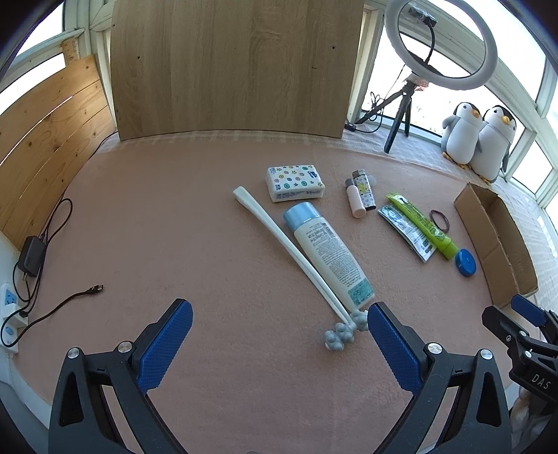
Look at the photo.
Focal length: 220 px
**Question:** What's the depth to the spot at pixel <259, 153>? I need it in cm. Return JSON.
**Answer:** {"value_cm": 37.3}

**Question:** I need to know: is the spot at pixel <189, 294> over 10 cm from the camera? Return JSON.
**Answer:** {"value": true}

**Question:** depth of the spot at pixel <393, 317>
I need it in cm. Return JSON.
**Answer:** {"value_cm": 8.5}

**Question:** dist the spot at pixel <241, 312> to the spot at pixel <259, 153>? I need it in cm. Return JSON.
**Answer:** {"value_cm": 28.3}

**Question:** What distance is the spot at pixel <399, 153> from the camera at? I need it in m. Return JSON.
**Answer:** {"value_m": 0.443}

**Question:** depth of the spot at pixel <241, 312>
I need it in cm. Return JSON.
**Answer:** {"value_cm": 21.3}

